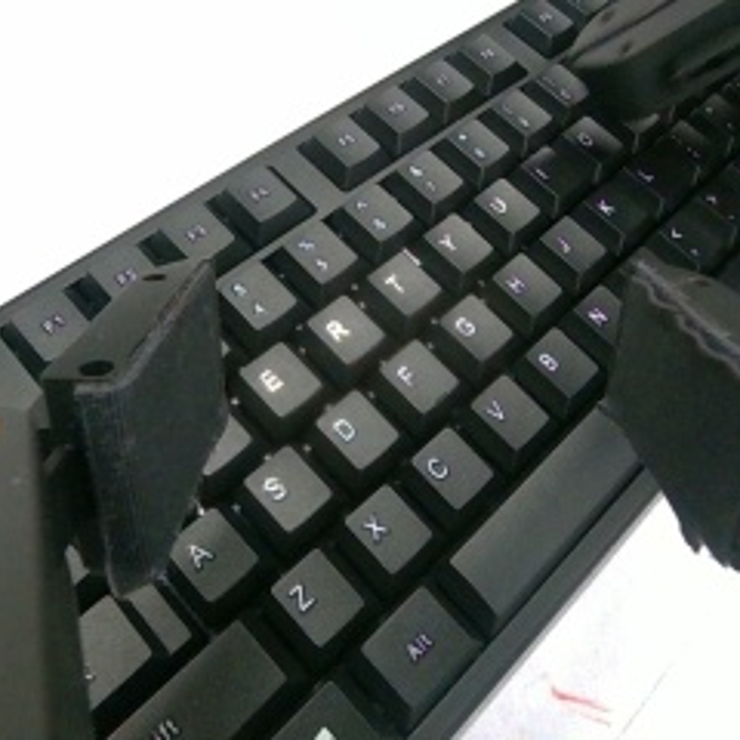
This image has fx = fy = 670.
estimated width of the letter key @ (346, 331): 1.5 cm.
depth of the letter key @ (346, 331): 14.9 cm.
